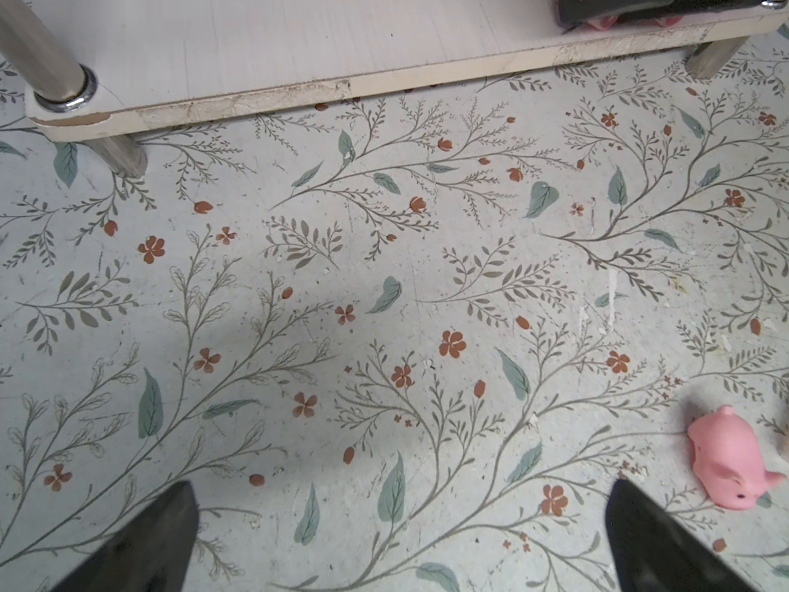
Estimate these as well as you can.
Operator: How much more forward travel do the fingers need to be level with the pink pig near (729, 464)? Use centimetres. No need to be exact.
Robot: 9 centimetres.
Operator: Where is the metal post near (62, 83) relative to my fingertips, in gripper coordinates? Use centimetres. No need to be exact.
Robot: Left by 17 centimetres, up by 7 centimetres and forward by 17 centimetres.
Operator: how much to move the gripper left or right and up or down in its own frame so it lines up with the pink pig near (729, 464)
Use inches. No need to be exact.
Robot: Right by 7 inches and down by 4 inches.
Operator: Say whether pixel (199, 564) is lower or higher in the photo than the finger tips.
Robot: Lower.
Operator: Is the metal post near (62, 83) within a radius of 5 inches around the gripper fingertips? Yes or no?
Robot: No.
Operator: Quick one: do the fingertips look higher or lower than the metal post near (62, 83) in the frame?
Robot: Lower.
